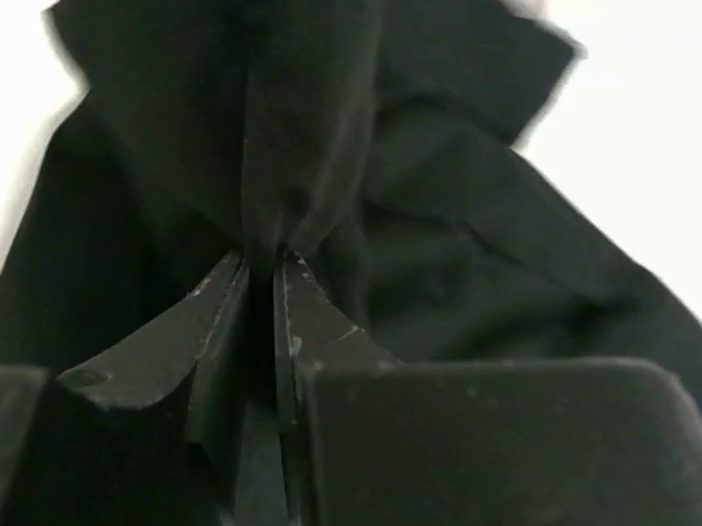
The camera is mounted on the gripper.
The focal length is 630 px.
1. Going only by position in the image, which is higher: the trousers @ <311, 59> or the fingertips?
the trousers @ <311, 59>
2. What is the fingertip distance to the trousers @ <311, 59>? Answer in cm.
roughly 8.3 cm
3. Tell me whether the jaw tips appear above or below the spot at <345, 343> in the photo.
above
